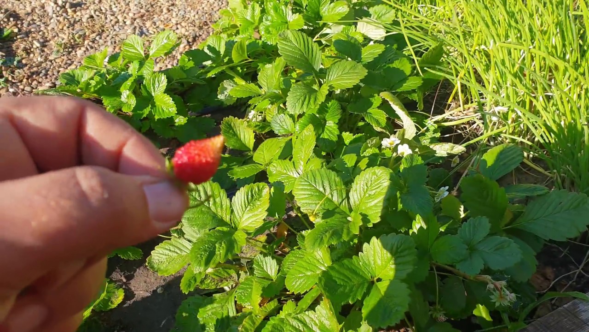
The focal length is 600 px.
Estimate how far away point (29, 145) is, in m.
0.213
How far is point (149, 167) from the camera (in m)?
0.203
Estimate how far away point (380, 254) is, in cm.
25.7
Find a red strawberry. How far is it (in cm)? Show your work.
Pixel: (198, 159)
Opposite edges: (176, 176), (223, 140)
Apparent span = sqrt((223 - 176)^2 + (176 - 140)^2) = 59 px
True span: about 1.8 cm
Distance = focal length * true span / apparent span = 600 * 1.8 / 59 = 18.3 cm
